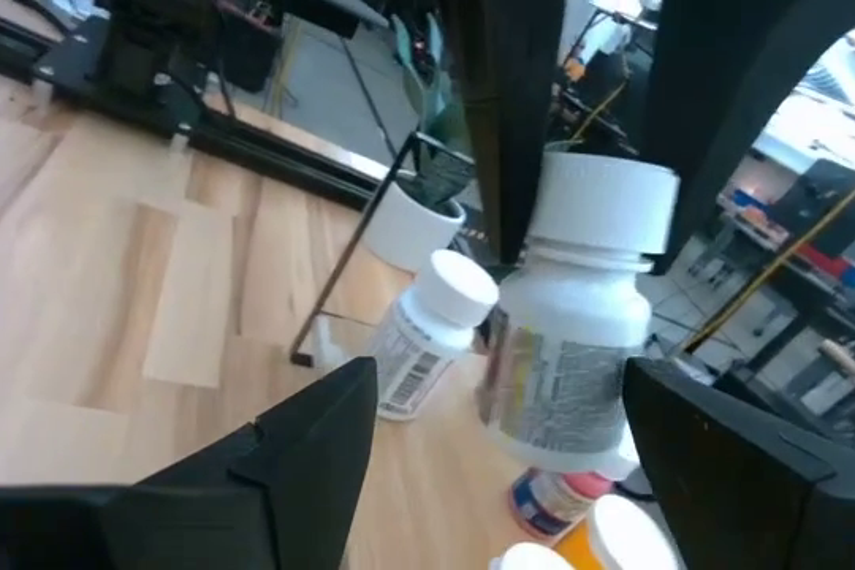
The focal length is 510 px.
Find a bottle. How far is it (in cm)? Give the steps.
Location: (433, 317)
Edges: (388, 308), (451, 358)
Apparent size = sqrt((451 - 388)^2 + (358 - 308)^2) = 80 px
True size ≈ 4.4 cm
Depth = focal length * true size / apparent size = 510 * 4.4 / 80 = 28.1 cm
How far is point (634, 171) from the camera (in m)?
0.101
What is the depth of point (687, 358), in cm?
300.5
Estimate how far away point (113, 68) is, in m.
0.455
